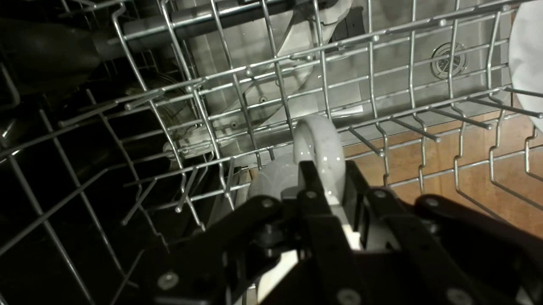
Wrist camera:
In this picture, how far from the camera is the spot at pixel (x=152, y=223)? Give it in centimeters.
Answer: approx. 34.1 cm
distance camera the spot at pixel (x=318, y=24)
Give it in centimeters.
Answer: approx. 27.4 cm
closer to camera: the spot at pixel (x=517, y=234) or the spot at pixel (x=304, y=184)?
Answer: the spot at pixel (x=517, y=234)
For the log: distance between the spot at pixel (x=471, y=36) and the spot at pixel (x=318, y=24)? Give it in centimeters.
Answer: approx. 56.5 cm
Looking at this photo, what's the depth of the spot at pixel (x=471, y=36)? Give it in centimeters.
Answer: approx. 66.5 cm
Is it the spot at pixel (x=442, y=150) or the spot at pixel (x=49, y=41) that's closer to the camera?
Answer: the spot at pixel (x=49, y=41)
